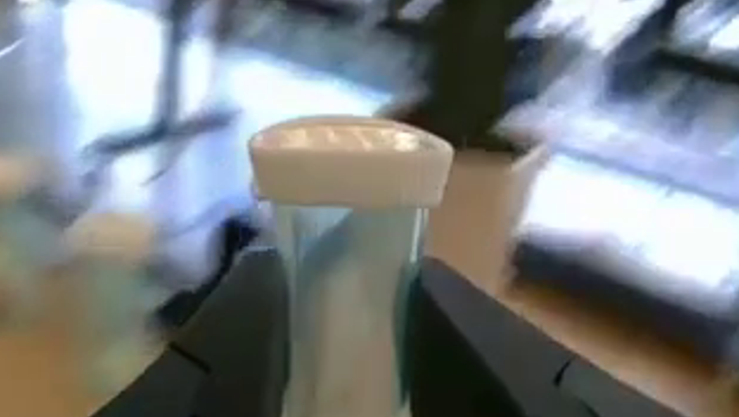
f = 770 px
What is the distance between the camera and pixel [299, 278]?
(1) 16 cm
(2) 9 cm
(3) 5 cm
(2) 9 cm
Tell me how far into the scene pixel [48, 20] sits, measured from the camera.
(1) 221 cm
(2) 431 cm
(2) 431 cm
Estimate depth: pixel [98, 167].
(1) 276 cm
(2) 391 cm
(1) 276 cm
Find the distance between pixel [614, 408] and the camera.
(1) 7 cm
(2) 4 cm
(1) 7 cm
